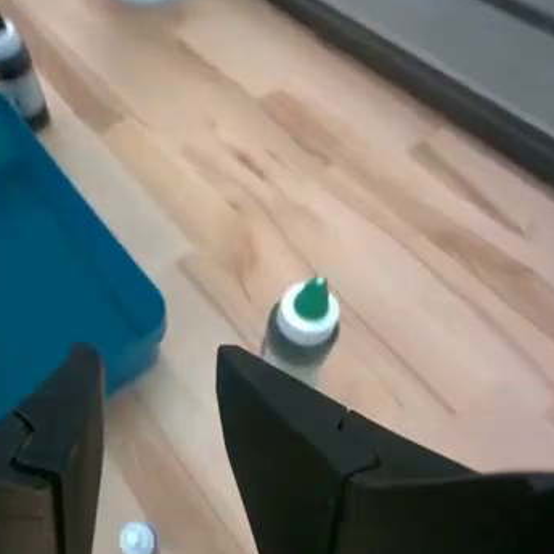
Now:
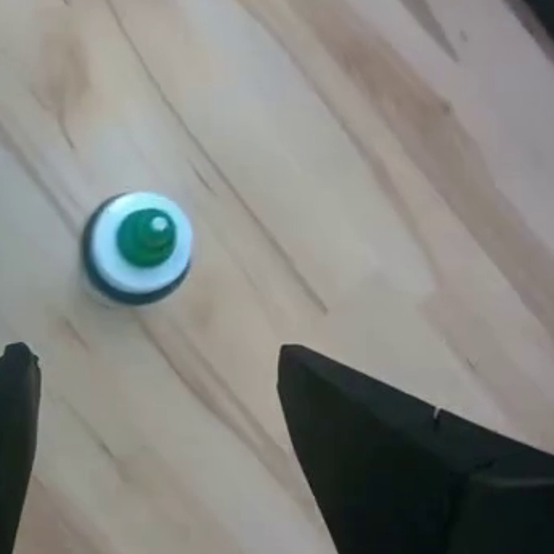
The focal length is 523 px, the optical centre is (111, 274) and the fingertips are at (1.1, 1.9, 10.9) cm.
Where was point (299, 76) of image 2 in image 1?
[405, 251]
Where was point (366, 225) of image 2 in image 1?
[480, 350]
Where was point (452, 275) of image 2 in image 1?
out of view
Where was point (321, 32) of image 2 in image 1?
[418, 225]
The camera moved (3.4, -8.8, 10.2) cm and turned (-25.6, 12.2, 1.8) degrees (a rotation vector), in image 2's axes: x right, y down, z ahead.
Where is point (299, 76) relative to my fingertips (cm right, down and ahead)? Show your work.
Same point in image 1: (405, 251)
Lens distortion: small
Without the rotation = (405, 251) rotated by (25.6, -12.2, -1.8) degrees = (293, 1)
Parallax in y = 1 − 76 = -75 px
Pixels from centre = 1 − 274 = -273 px
Depth = (focal length × move down − pixels from centre × move ahead) ÷ parallax = (523 × (-8.8) − (-273) × 10.2) ÷ (-75) = (-4602.4 − (-2784.6)) ÷ (-75) = -1817.8 ÷ (-75) = 24.2 cm
Right of the camera = (x − centre x) × depth ÷ focal length = (299 − 111) × 24.2 ÷ 523 = 8.7 cm
Down from the camera = (y − centre y) × depth ÷ focal length = (76 − 274) × 24.2 ÷ 523 = -9.2 cm
From the fingertips = (right, down, depth) − fingertips = (8.7, -9.2, 24.2) − (1.1, 1.9, 10.9) = (7.6, -11.1, 13.3) cm
Would the fingertips close on that exact spot? no
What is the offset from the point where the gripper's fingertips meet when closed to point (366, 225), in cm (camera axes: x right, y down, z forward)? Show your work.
Same point in image 1: (480, 350)
Lens distortion: small
Without the rotation = (480, 350) rotated by (25.6, -12.2, -1.8) degrees = (341, 106)
Parallax in y = 106 − 225 = -119 px
Pixels from centre = 106 − 274 = -168 px
Depth = (focal length × move down − pixels from centre × move ahead) ÷ parallax = (523 × (-8.8) − (-168) × 10.2) ÷ (-119) = (-4602.4 − (-1713.6)) ÷ (-119) = -2888.8 ÷ (-119) = 24.3 cm
Right of the camera ≈ 12.0 cm
Down from the camera ≈ -2.3 cm
From the fingertips = (right, down, depth) − fingertips = (12.0, -2.3, 24.3) − (1.1, 1.9, 10.9) = (10.9, -4.2, 13.4) cm
Would the fingertips close on that exact spot? no
